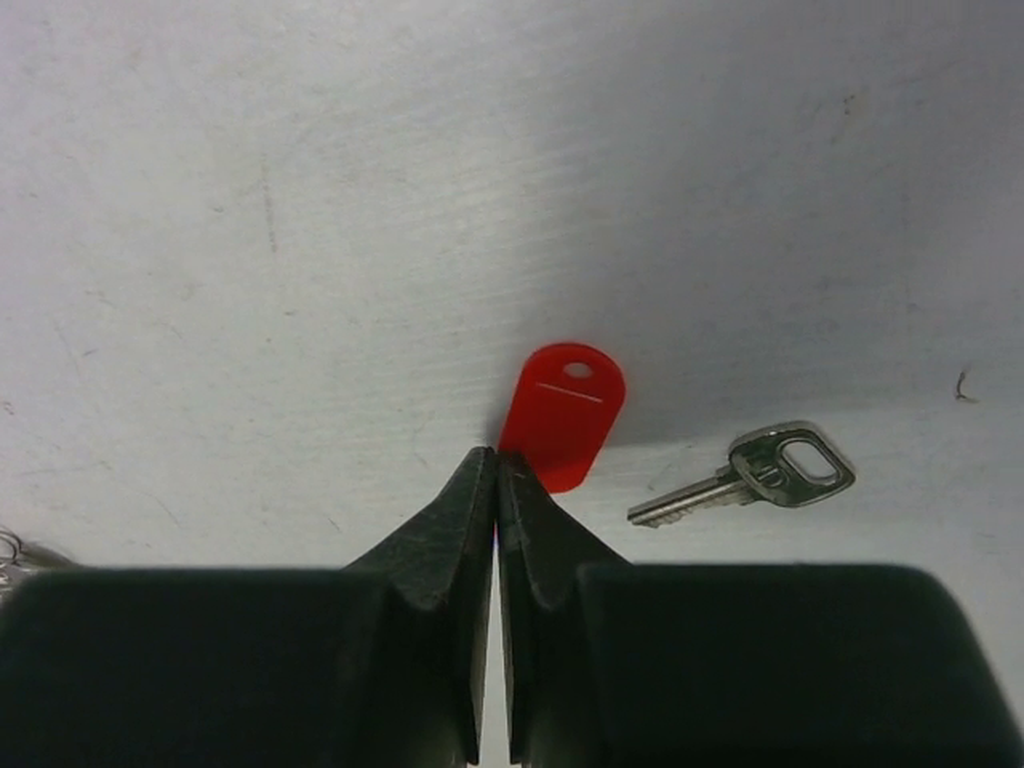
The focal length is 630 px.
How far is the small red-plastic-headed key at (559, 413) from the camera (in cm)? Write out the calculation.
True size ≈ 2.2 cm
Edges: (514, 391), (605, 436)
Size in the image = √((605 - 514)² + (436 - 391)²) = 102 px
Distance from the camera = focal length · true size / size in the image = 630 · 2.2 / 102 = 13.6 cm
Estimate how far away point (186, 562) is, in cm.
24.6
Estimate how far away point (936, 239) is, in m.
0.093
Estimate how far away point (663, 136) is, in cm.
9.2
